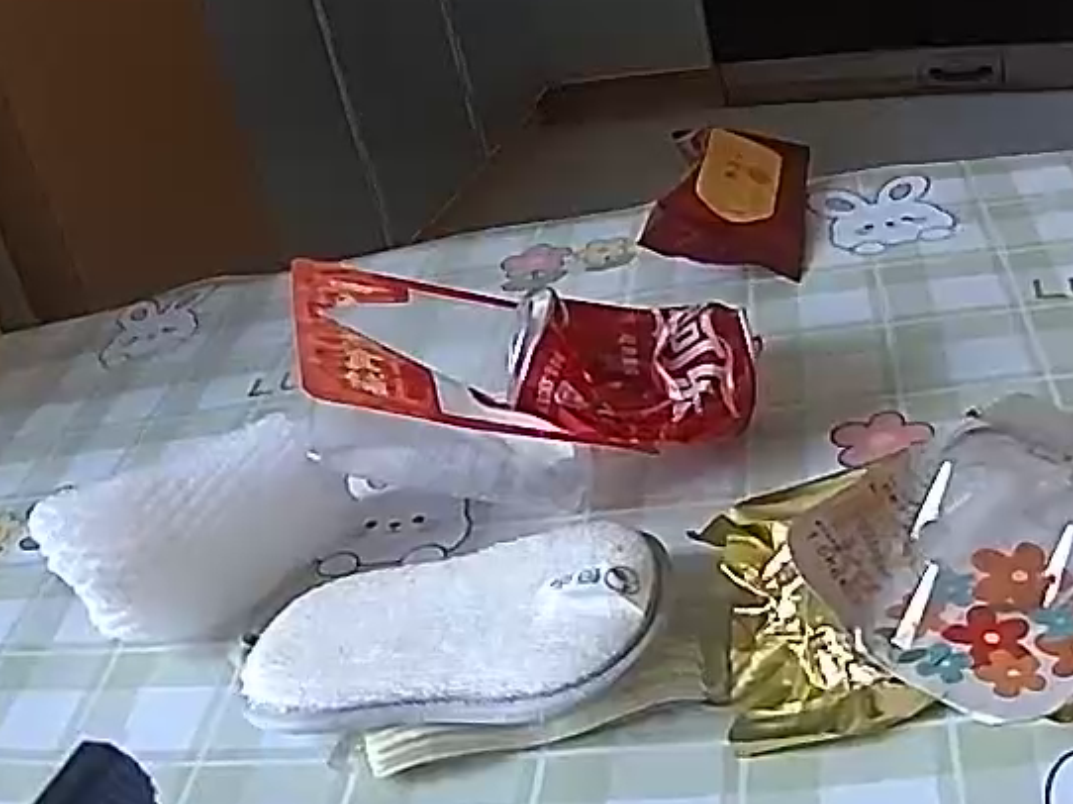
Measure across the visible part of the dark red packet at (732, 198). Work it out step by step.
Physical span ≈ 7.7 cm
Opposite edges: (673, 186), (807, 213)
Span in pixels = sqrt((807 - 673)^2 + (213 - 186)^2) = 137 px
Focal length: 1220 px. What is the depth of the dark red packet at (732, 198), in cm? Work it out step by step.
Depth = focal length * physical span / span in pixels = 1220 * 7.7 / 137 = 68.6 cm
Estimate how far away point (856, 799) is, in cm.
35.1
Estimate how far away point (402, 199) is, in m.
1.778
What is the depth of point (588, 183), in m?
2.062
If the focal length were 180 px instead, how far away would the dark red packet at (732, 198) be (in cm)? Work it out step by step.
Depth = focal length * physical span / span in pixels = 180 * 7.7 / 137 = 10.1 cm
